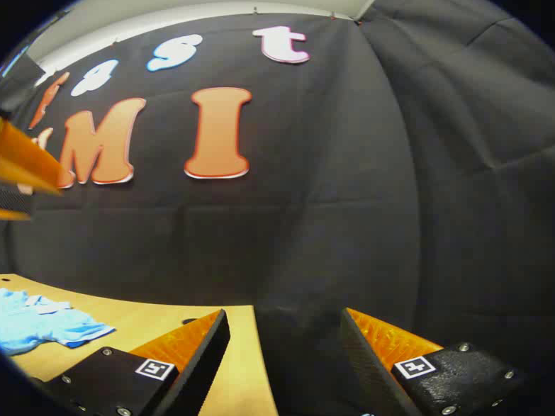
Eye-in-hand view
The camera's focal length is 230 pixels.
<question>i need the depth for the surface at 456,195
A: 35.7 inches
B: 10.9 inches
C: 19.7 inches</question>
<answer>C</answer>
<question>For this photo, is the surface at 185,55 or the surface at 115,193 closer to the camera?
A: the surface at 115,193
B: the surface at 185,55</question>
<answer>A</answer>
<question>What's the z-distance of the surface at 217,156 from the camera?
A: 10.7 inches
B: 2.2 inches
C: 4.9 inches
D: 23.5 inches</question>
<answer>D</answer>
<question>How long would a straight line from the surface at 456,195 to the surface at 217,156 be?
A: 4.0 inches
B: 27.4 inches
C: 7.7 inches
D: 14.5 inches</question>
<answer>B</answer>
